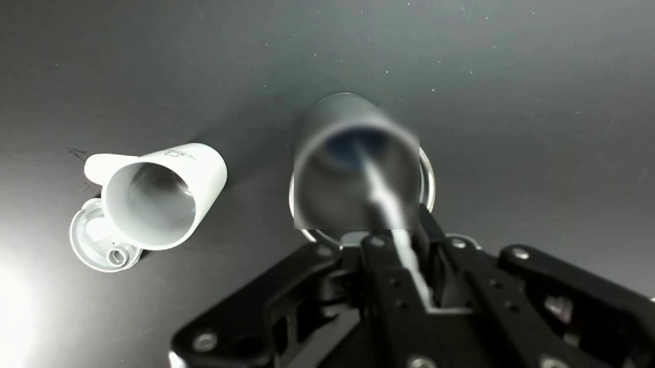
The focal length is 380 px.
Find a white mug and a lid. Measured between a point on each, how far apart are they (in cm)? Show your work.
White mug: pixel (162, 185), depth ≈ 41.9 cm
Lid: pixel (103, 252), depth ≈ 46.3 cm
Offset in the image plane ≈ 12.3 cm
Depth offset = 46.3 - 41.9 = 4.4 cm
Total distance = sqrt(offset in the image plane^2 + depth offset^2) = sqrt(12.3^2 + 4.4^2) = 13.1 cm
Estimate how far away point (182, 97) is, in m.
0.42
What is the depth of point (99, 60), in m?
0.41
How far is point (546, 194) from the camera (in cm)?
46.2
